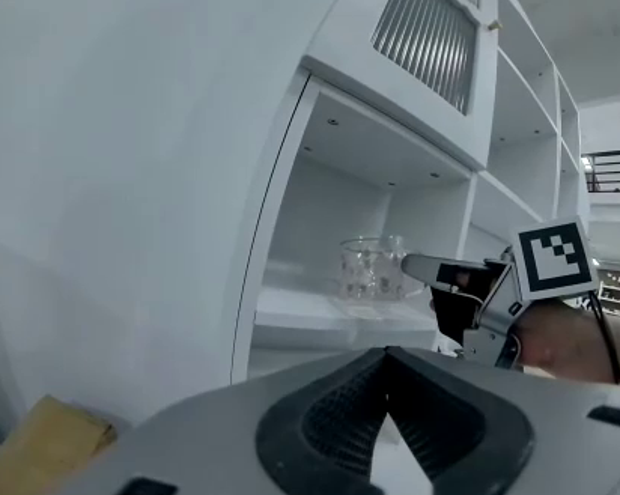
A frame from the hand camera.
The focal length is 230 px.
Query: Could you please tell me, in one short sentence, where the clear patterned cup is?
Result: It is on a shelf inside the open cabinet.
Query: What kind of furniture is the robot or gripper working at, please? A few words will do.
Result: A white shelving cabinet
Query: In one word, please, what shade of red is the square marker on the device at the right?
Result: Black-and-white
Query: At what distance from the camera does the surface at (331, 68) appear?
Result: 7.6 inches
